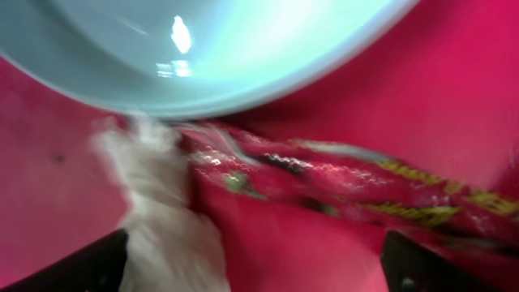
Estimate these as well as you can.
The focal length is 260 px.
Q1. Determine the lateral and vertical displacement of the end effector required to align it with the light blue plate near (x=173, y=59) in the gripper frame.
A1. left by 0.031 m, up by 0.059 m

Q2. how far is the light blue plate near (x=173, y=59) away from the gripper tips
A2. around 0.074 m

